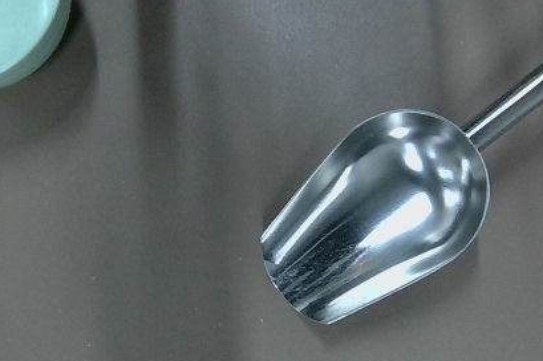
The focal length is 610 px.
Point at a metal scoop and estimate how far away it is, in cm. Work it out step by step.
Pixel: (390, 207)
Opposite edges: (390, 111), (487, 208)
Apparent span = sqrt((487 - 390)^2 + (208 - 111)^2) = 137 px
Physical span: about 8.0 cm
Distance from the camera = focal length * physical span / apparent span = 610 * 8.0 / 137 = 35.6 cm
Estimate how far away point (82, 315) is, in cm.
40.6
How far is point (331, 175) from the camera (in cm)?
37.7
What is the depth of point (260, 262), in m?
0.40
